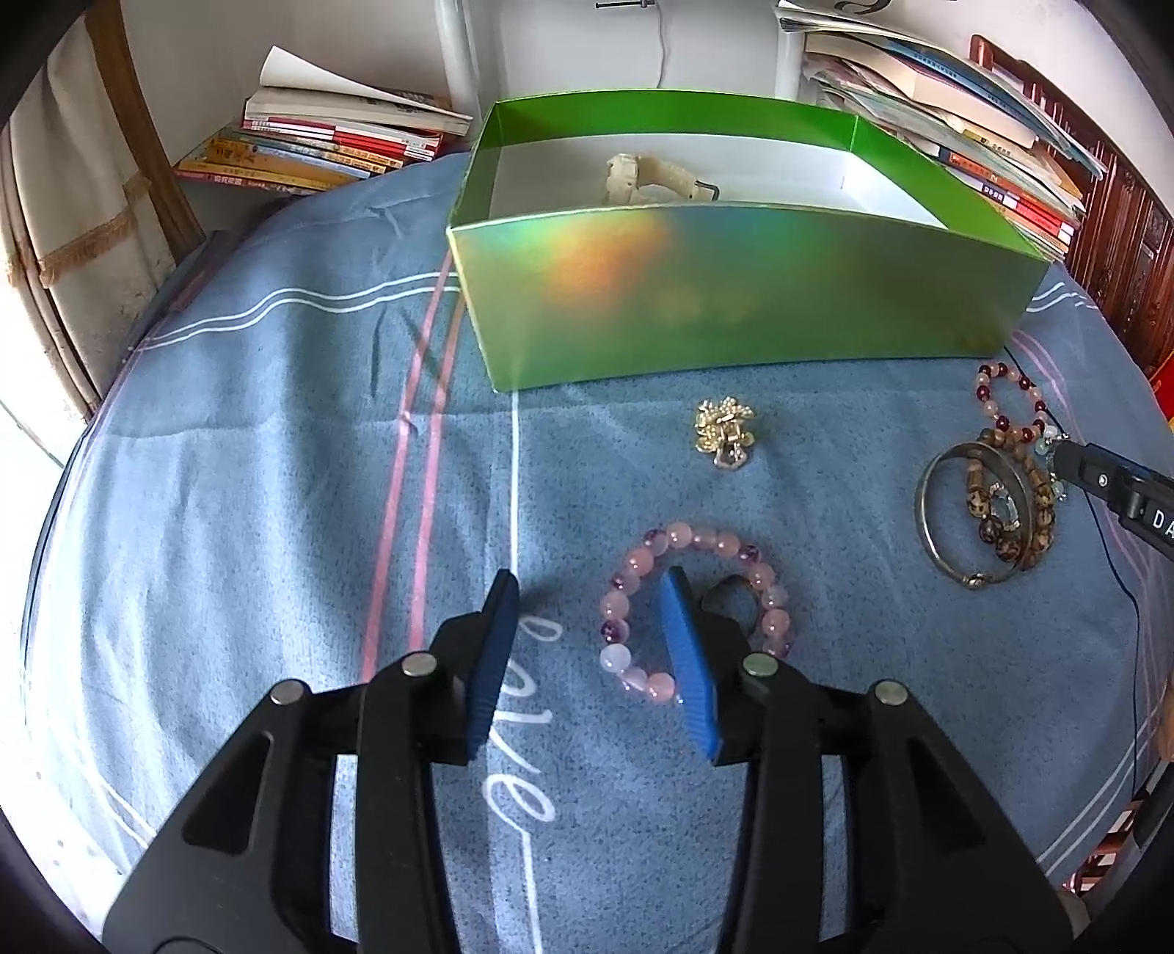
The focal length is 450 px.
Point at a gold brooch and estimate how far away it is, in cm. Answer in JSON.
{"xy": [723, 435], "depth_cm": 14.7}
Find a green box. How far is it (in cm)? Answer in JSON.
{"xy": [577, 293], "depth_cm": 13.6}
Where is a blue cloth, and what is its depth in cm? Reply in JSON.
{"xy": [238, 514], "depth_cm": 15.2}
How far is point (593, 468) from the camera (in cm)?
15.4
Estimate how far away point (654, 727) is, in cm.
10.8
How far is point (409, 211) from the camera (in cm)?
28.2
